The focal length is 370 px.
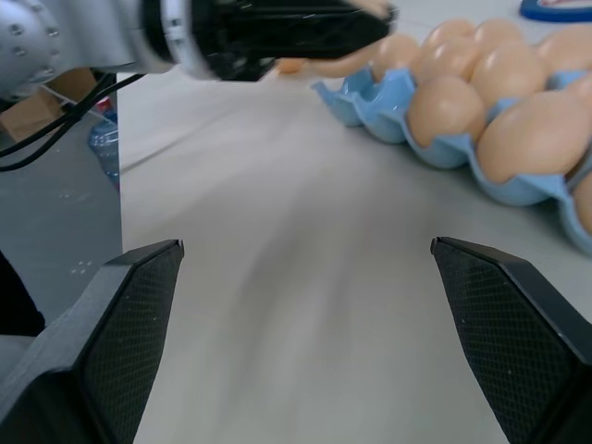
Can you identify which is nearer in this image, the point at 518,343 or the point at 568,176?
the point at 518,343

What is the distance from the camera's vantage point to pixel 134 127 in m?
0.367

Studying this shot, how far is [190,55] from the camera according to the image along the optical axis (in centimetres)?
20.5

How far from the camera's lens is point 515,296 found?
68 mm

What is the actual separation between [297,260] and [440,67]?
0.161m

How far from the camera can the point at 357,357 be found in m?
0.146

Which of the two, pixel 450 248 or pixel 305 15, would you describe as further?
pixel 305 15

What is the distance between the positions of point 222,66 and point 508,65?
16.5 cm

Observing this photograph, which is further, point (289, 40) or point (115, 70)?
point (115, 70)

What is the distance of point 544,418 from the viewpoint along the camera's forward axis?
0.061 metres

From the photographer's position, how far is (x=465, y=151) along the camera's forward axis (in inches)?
7.09

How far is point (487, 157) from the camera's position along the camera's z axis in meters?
0.175

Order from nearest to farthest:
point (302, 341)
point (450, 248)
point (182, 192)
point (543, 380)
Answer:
point (543, 380) → point (450, 248) → point (302, 341) → point (182, 192)

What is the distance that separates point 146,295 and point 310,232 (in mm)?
136

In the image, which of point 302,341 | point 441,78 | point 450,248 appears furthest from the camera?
point 441,78

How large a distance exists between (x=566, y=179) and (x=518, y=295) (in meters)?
0.137

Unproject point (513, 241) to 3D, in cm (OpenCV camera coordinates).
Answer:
(10.8, 1.0, 17.6)

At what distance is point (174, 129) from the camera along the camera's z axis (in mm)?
344

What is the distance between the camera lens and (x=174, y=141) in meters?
0.326

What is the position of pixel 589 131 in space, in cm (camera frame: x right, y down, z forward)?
(13.3, -4.0, 16.1)

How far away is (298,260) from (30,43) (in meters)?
0.196

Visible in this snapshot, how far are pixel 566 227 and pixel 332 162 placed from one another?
140 mm

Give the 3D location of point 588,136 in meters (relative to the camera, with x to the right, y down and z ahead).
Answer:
(0.133, -0.038, 0.161)
